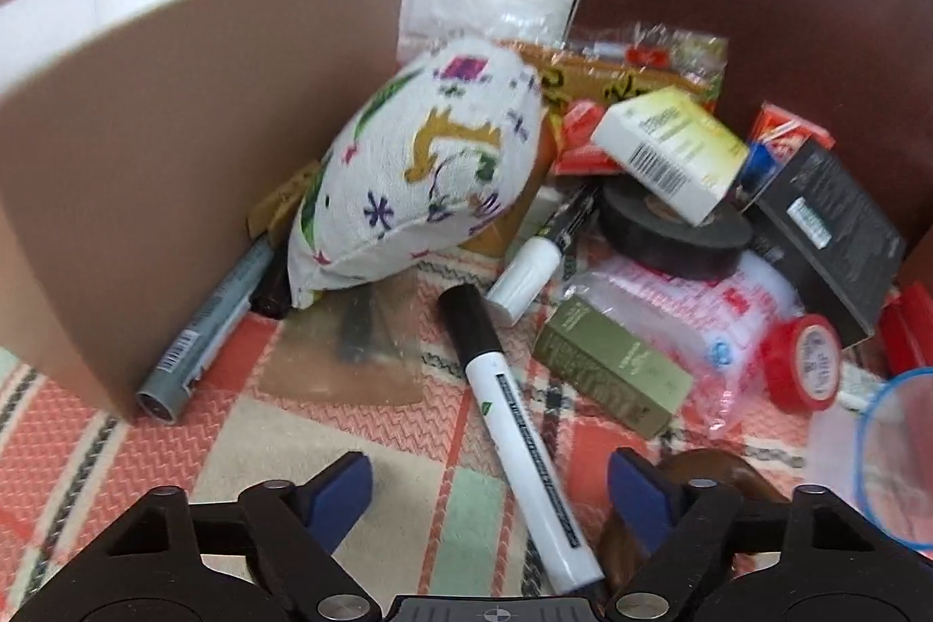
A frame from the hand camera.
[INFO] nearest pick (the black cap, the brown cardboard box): brown cardboard box
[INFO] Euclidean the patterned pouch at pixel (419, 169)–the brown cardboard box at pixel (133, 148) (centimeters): 8
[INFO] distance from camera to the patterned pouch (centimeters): 13
